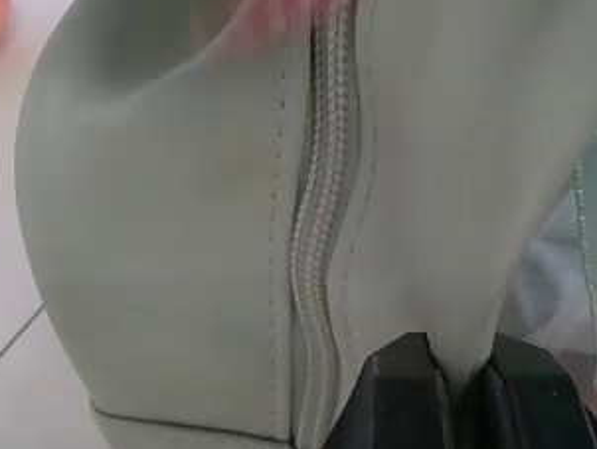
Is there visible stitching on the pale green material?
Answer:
Yes, there is.
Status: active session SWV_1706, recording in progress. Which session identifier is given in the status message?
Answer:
SWV_1706
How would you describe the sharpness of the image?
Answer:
The image is somewhat soft, with noticeable blur near the top edge.
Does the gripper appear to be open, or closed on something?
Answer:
Closed on the pale green material.
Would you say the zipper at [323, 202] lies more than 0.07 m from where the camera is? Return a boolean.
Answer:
true
